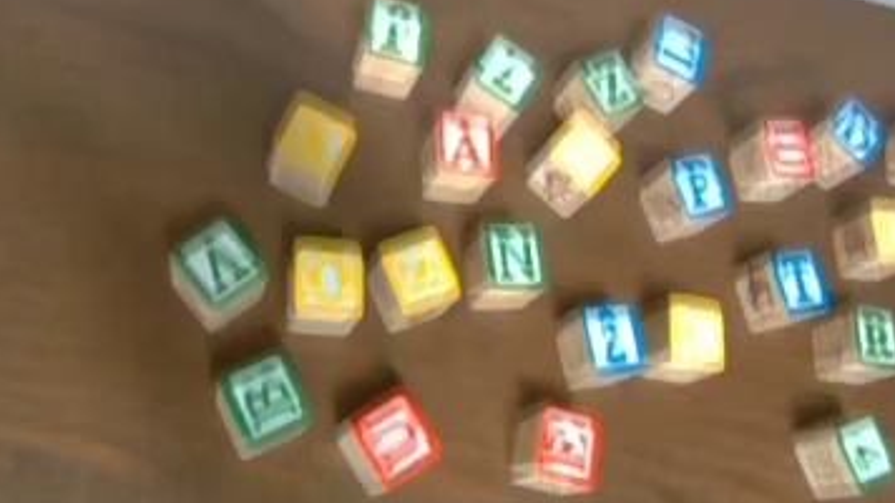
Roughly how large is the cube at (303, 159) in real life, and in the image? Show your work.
Real span: about 4.4 cm
Endpoints: (288, 191), (331, 105)
Apparent span = sqrt((331 - 288)^2 + (191 - 105)^2) = 96 px
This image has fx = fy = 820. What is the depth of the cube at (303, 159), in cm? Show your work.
Depth = focal length * real span / apparent span = 820 * 4.4 / 96 = 37.6 cm
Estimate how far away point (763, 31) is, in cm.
51.2
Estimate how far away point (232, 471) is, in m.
0.356
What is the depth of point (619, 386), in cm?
41.7
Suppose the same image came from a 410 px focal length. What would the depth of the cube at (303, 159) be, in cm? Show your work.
Depth = focal length * real span / apparent span = 410 * 4.4 / 96 = 18.8 cm
